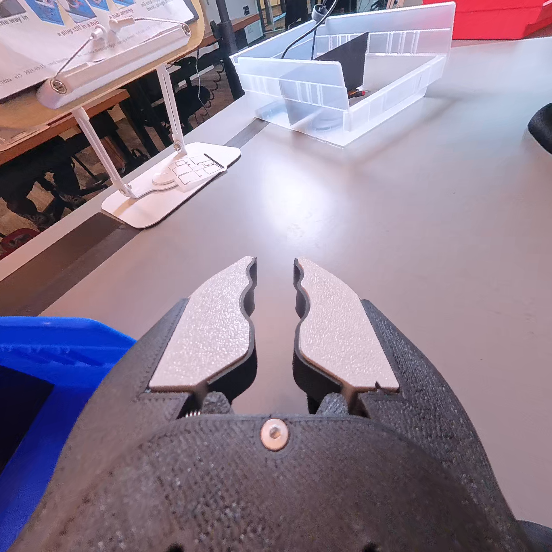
is the camera less than 2 m away from point x=96, y=128
Answer:
yes
is the camera less than 0.2 m away from point x=542, y=157
Answer:
no
is the camera less than 0.2 m away from point x=346, y=338
Answer:
yes
is the camera less than 0.2 m away from point x=151, y=14
Answer:
no
is the camera less than 0.4 m away from point x=173, y=283
Answer:
yes
